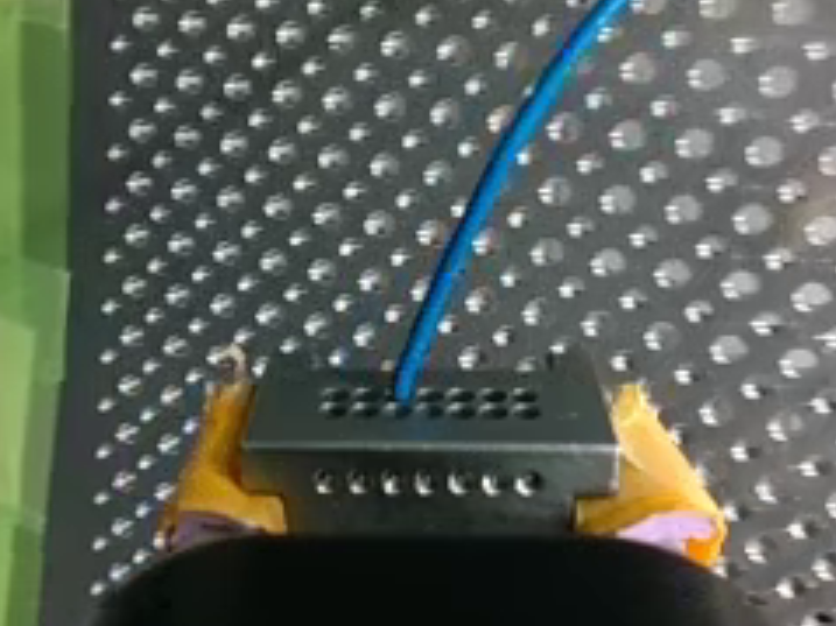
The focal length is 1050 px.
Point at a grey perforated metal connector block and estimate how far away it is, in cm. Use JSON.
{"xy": [473, 459], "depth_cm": 11.3}
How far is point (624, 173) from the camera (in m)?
0.33
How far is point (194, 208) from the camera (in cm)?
38.8
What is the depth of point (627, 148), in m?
0.32
